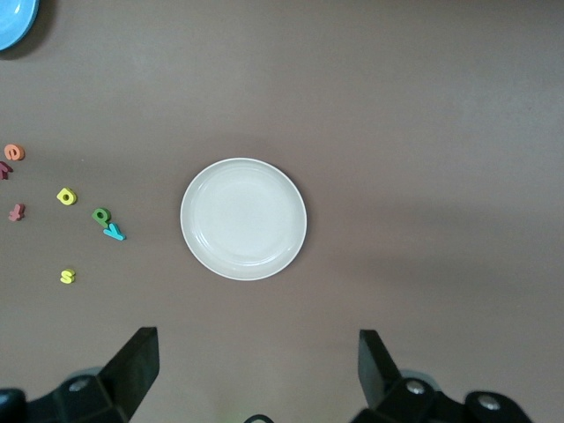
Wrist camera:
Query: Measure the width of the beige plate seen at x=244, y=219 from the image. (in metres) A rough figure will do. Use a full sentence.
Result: For the beige plate seen at x=244, y=219, the width is 0.20 metres.
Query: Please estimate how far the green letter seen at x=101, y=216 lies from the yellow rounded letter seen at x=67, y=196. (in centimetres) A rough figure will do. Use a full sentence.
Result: The real-world distance between the green letter seen at x=101, y=216 and the yellow rounded letter seen at x=67, y=196 is approximately 6 centimetres.
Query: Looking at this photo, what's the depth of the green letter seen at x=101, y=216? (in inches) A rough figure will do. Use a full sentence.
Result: Looking through the camera, the green letter seen at x=101, y=216 is about 23 inches away.
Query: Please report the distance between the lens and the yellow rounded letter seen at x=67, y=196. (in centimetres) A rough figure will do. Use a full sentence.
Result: The distance between the lens and the yellow rounded letter seen at x=67, y=196 is 57 centimetres.
